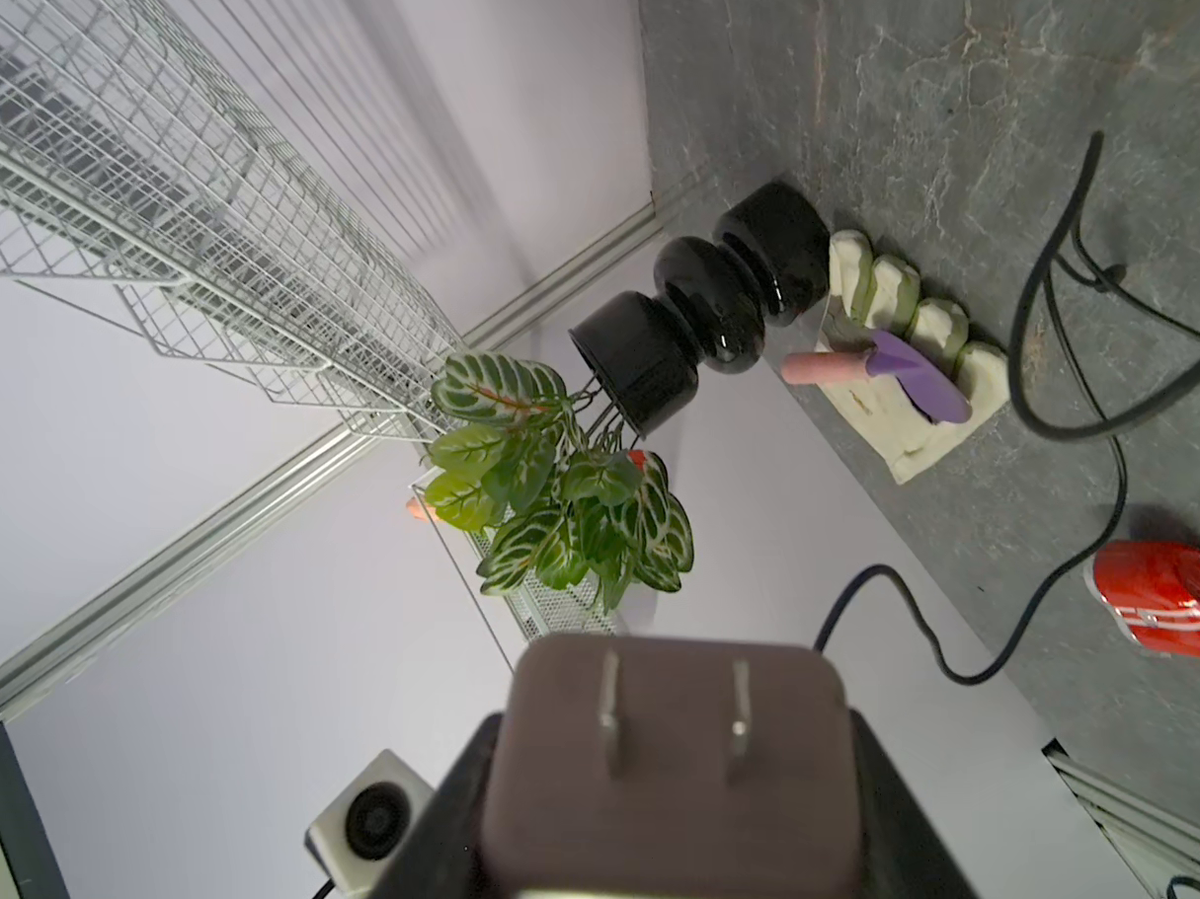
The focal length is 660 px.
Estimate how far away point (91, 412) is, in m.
0.55
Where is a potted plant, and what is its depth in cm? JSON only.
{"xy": [520, 469], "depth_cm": 39.3}
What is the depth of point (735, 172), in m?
0.53
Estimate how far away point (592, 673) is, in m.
0.07
